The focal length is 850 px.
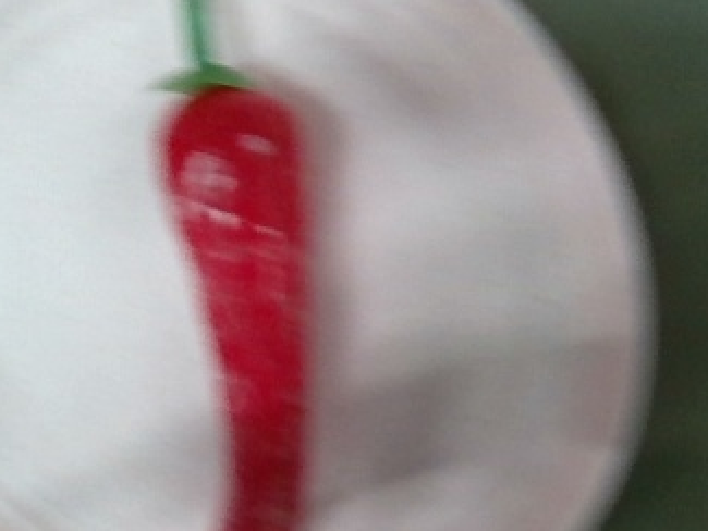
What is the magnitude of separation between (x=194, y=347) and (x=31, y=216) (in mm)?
47

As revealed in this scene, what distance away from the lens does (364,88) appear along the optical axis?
0.593 feet

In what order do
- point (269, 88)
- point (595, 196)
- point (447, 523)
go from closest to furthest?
point (595, 196)
point (269, 88)
point (447, 523)

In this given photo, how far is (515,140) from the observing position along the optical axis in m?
0.17

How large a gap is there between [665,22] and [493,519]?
0.12m

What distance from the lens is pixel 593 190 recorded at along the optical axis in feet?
0.55

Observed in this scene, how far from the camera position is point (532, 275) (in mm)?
182

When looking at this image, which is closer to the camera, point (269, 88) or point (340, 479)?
point (269, 88)

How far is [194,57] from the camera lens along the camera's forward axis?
0.18 metres

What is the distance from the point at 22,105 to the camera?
197 millimetres

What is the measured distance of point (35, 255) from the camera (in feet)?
0.69

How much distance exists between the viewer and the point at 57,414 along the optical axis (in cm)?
22.1

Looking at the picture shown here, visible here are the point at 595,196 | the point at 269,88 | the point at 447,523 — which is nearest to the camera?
the point at 595,196

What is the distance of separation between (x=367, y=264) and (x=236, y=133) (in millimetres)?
46

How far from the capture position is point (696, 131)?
0.577ft

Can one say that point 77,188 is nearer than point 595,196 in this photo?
No

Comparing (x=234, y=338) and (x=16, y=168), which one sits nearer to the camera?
(x=234, y=338)

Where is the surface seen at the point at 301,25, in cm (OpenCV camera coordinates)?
(-1.0, -4.9, 17.9)

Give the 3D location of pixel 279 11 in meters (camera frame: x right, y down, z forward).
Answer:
(-0.014, -0.052, 0.179)

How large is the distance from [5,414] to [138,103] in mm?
87

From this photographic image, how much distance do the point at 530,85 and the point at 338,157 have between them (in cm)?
4.7

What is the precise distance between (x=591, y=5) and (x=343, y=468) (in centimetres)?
12.4

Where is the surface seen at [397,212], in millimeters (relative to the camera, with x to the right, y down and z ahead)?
(10, -12, 189)
